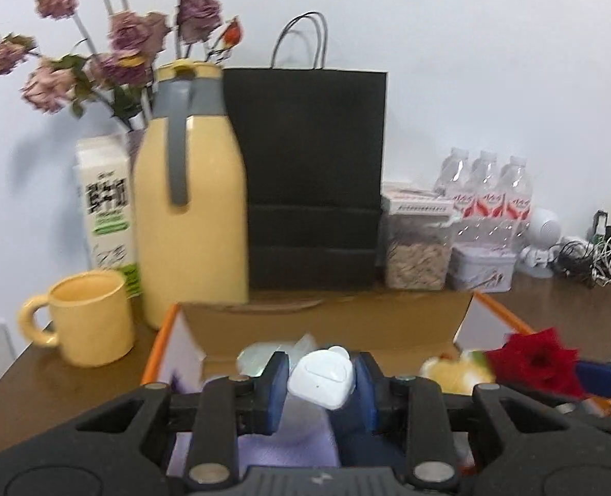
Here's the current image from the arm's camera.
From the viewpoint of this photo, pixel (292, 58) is 59.1 cm away.
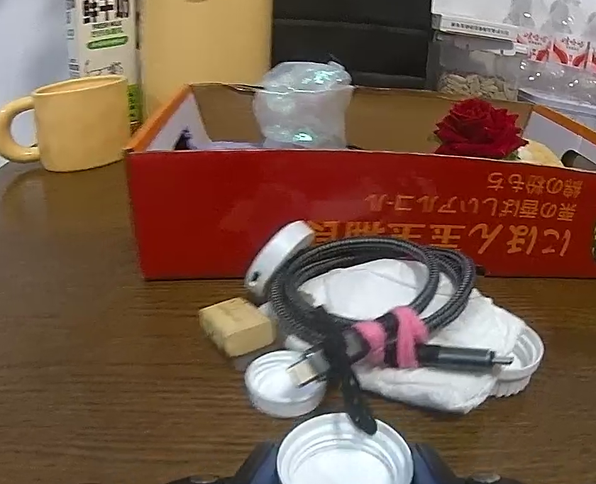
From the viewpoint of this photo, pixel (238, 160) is 24.9 cm away.
